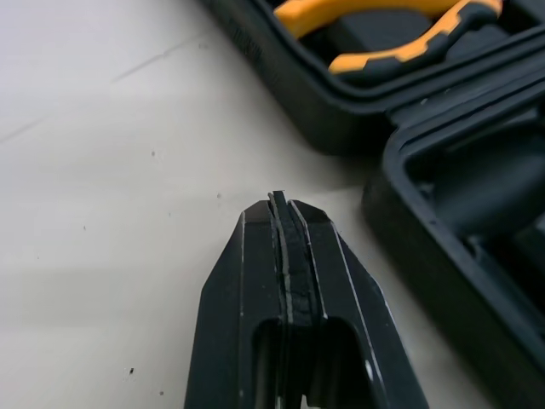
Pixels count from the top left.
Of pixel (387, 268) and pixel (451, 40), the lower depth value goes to pixel (387, 268).
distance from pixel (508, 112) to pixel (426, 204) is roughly six centimetres
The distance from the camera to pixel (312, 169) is twelve centimetres.
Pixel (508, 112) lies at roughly twelve centimetres from the camera.
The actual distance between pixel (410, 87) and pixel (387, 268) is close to seven centimetres.
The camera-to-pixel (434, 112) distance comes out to eleven centimetres.
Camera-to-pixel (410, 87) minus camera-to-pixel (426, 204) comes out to three centimetres.
